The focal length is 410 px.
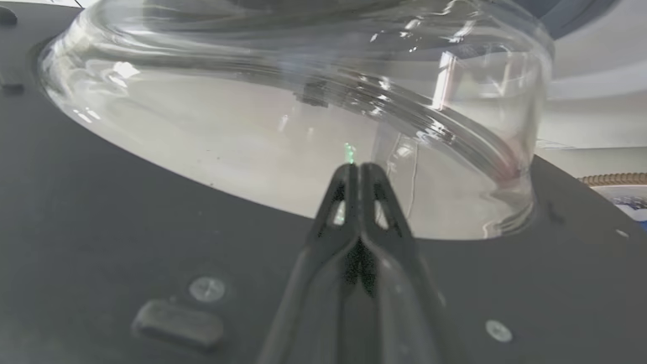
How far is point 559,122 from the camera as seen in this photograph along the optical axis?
1.482 feet

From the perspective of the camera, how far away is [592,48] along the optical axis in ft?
0.97

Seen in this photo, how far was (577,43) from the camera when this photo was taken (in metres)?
0.29

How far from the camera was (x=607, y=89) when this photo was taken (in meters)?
0.33

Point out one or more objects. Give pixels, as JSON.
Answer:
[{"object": "washing machine door", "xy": [72, 291]}]

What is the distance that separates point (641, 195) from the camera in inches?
16.25

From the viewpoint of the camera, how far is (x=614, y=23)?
0.26 m

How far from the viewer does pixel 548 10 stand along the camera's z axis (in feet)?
0.88

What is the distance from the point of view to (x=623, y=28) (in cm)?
25.9
